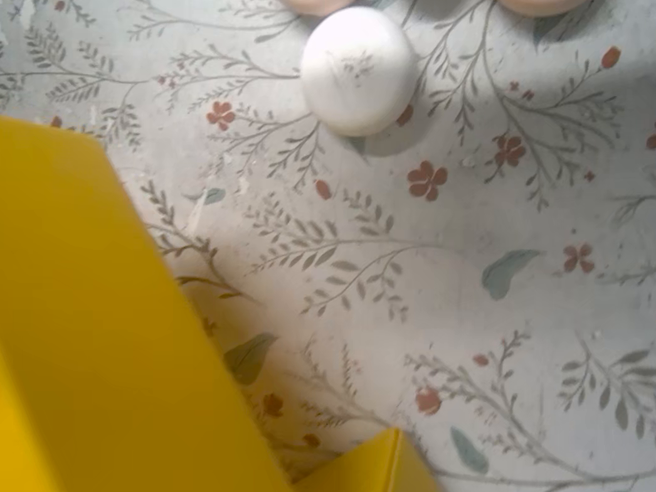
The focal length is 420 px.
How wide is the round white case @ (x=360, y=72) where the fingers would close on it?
about 4.8 cm
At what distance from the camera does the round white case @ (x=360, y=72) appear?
about 16.7 cm
